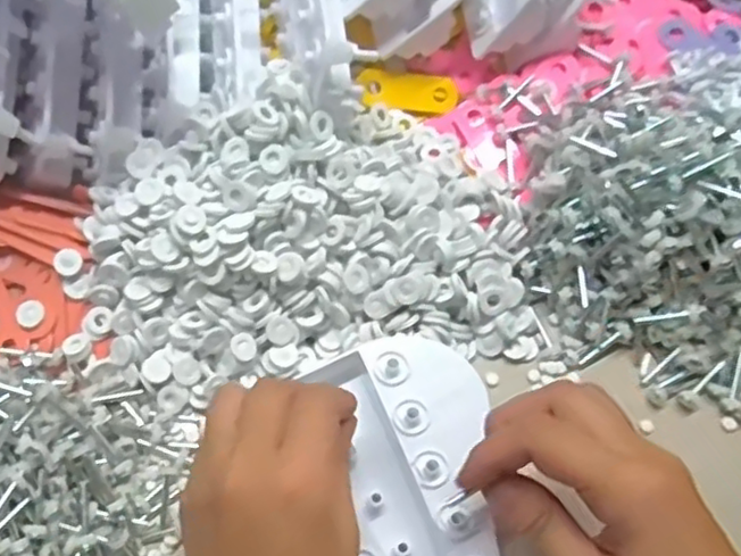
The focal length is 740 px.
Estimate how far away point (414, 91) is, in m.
0.45
